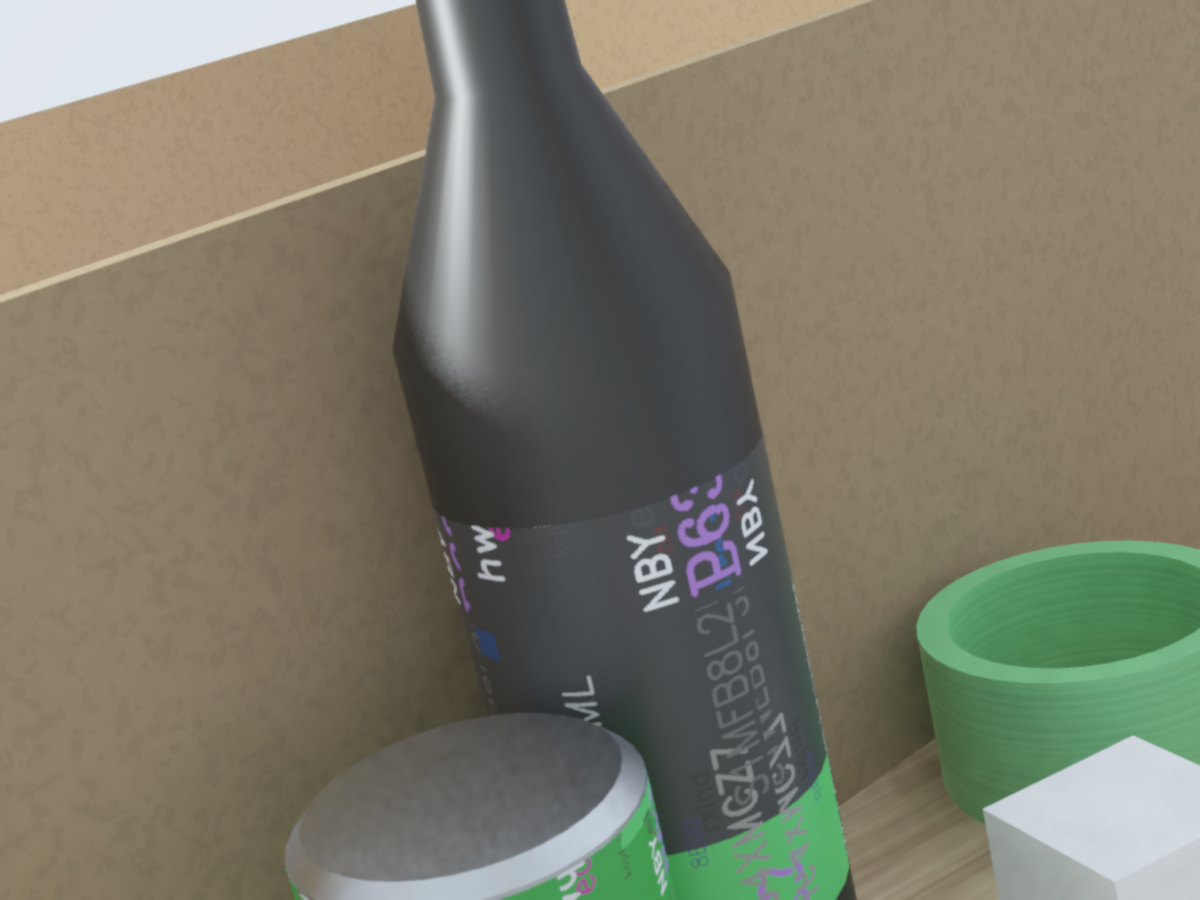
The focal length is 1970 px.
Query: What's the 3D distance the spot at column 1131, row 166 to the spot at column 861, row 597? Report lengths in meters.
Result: 0.18
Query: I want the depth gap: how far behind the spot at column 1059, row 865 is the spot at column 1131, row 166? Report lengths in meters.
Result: 0.20
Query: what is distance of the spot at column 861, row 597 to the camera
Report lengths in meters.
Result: 0.58
